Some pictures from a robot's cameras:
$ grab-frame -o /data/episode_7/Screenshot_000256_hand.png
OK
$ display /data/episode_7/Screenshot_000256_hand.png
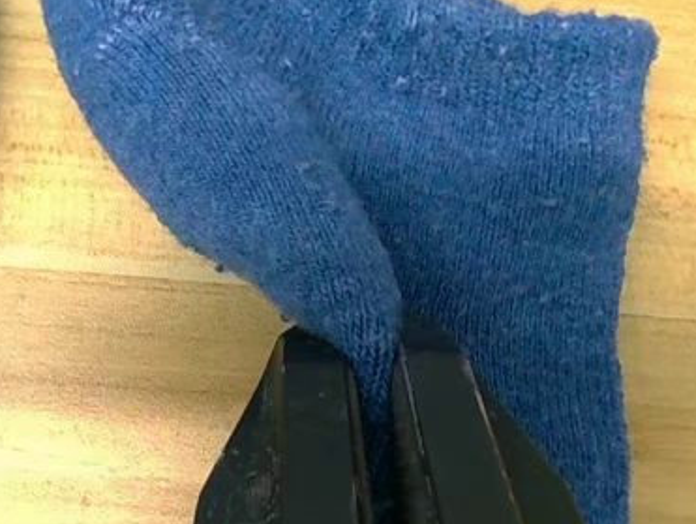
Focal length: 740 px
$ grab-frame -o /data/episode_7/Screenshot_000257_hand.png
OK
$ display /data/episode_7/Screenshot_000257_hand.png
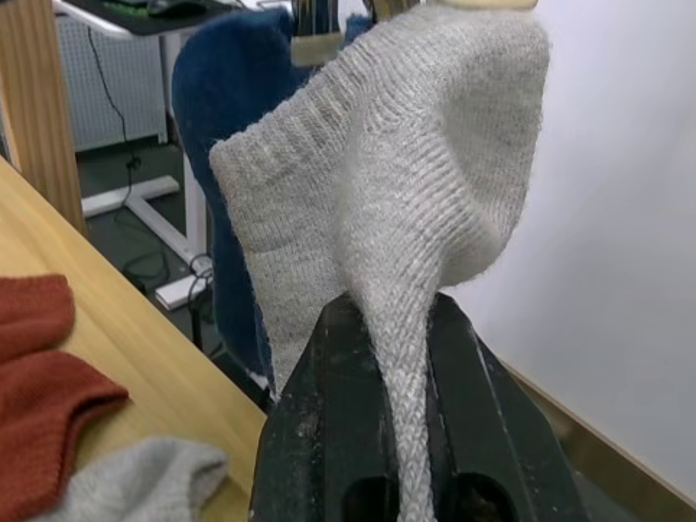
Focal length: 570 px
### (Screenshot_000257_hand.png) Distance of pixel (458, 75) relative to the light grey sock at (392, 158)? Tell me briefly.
Roughly 20 mm in a straight line.

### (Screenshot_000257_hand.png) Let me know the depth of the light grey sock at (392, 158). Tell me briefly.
Close to 85 mm.

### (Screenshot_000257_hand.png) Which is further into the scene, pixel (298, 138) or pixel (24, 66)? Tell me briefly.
Pixel (24, 66) lies farther out.

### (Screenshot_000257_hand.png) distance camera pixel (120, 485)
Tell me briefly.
I'd say 240 mm.

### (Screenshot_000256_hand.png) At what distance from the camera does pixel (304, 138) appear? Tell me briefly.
I'd estimate 93 mm.

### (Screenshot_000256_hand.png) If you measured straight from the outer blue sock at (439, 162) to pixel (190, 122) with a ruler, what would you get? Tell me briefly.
Somewhere around 36 mm.

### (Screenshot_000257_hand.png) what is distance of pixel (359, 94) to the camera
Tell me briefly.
It's roughly 96 mm from the lens.

